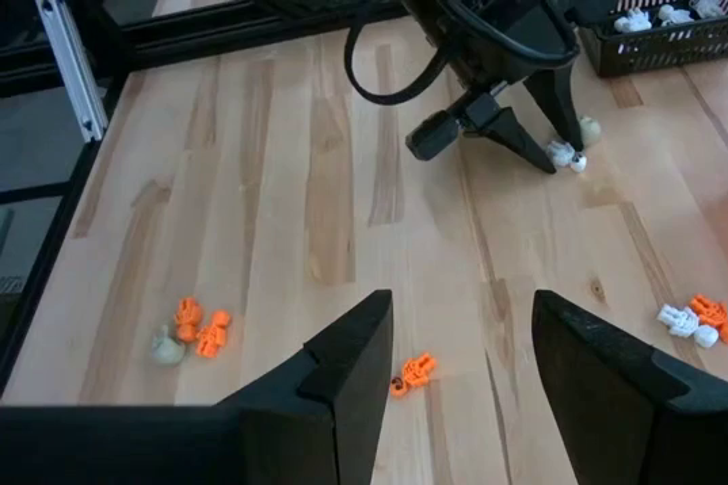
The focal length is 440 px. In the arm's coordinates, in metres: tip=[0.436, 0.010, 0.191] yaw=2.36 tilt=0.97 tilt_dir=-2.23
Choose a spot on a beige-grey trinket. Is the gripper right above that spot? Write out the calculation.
Beige-grey trinket: pixel (590, 132)
Going straight down, the gripper lands at: (504, 449)
Offset right in the picture ≈ 0.093 m
Offset up in the picture ≈ 0.232 m
Picture right, in the arm's axes = (cos(yaw), sin(yaw)) = (cos(2.36), sin(2.36)) = (-0.710, 0.704)
Picture up, in the arm's axes = (-sin(yaw), cos(yaw)) = (-0.704, -0.710)
Move = offset right × picture right + offset up × picture up = 0.093 × (-0.710, 0.704) + 0.232 × (-0.704, -0.710) = (-0.229, -0.099) m
New position = tip + move = (0.436, 0.010) + (-0.229, -0.099) = (0.207, -0.089) m
Distance to move = √((-0.229)² + (-0.099)²) = 0.249 m
Lined up (within 0.02 m)? 0.249 ≥ 0.02, so no
